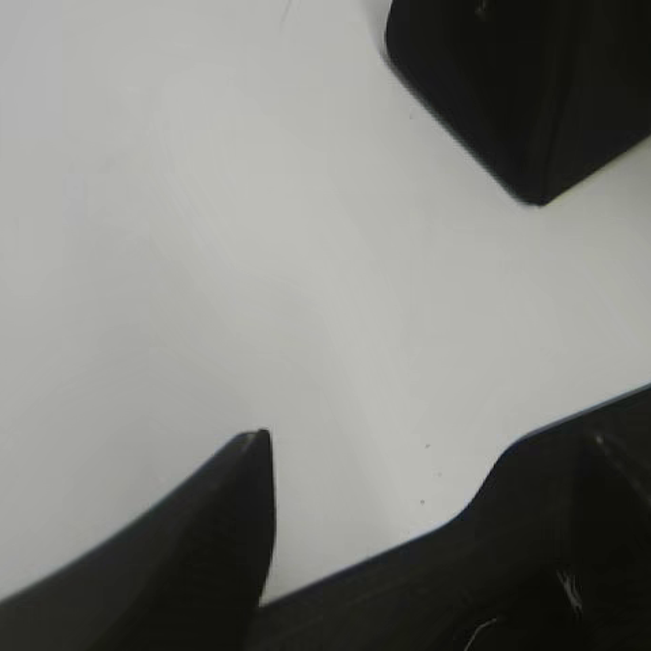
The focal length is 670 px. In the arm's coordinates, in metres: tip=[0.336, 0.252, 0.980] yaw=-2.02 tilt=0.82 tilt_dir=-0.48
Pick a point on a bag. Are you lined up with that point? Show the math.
Bag: pixel (545, 94)
Where the gripper would land if lowered straight down: (399, 569)
Error right in the image ≈ 0.066 m
Error up in the image ≈ 0.207 m
Image right, in the arm's axes = (cos(yaw), sin(yaw)) = (cos(-2.02), sin(-2.02)) = (-0.434, -0.901)
Image up, in the arm's axes = (-sin(yaw), cos(yaw)) = (0.901, -0.434)
Move = error right · image right + error up · image up = 0.066 · (-0.434, -0.901) + 0.207 · (0.901, -0.434) = (0.158, -0.149) m
New position = tip + move = (0.336, 0.252) + (0.158, -0.149) = (0.494, 0.103) m
Length of the move = √(0.158² + (-0.149)²) = 0.217 m
Lined up (within 0.02 m)? 0.217 ≥ 0.02, so no
